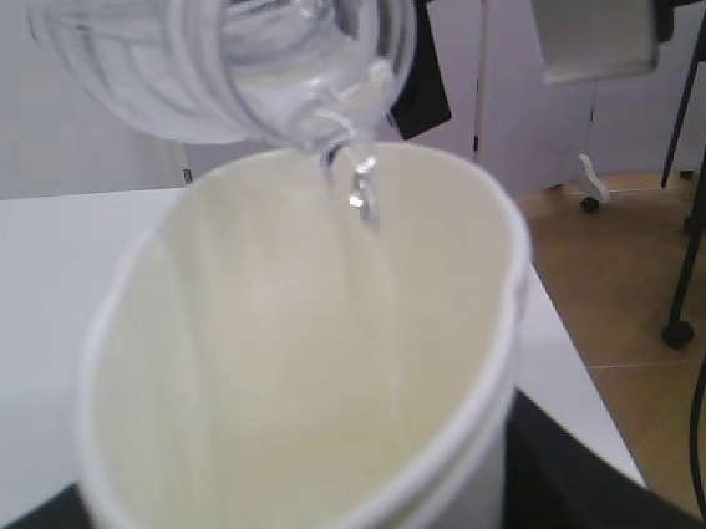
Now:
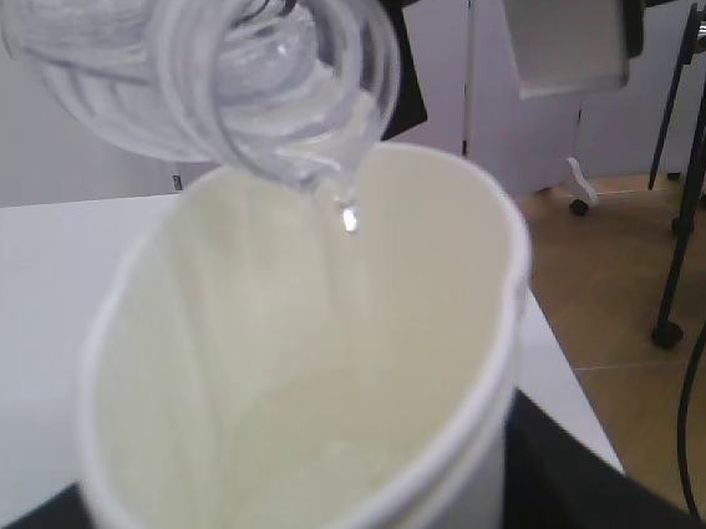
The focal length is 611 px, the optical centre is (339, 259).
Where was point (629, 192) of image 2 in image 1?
[641, 190]
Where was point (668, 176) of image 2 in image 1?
[681, 174]
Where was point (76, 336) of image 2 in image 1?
[89, 329]
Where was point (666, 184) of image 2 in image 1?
[679, 183]
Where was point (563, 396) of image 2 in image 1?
[576, 394]
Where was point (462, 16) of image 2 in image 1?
[475, 12]
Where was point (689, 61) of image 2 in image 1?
[704, 58]
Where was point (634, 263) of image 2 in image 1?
[646, 261]
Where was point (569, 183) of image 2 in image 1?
[581, 180]
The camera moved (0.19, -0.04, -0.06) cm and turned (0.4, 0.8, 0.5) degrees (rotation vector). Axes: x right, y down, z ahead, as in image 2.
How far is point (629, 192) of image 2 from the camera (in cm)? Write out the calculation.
Same point in image 1: (641, 190)
Lens distortion: small
Corrected for the turn = (641, 190) rotated by (-0.4, -0.8, -0.5) degrees = (630, 192)
Parallax in x = 630 − 629 = 1 px, too small to triangulate
Depth ≈ 190.8 cm
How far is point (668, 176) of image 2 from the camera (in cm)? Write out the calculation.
Same point in image 1: (681, 174)
Lens distortion: small
Corrected for the turn = (681, 174) rotated by (-0.4, -0.8, -0.5) degrees = (669, 176)
Parallax in x = 669 − 668 = 1 px, too small to triangulate
Depth ≈ 190.4 cm
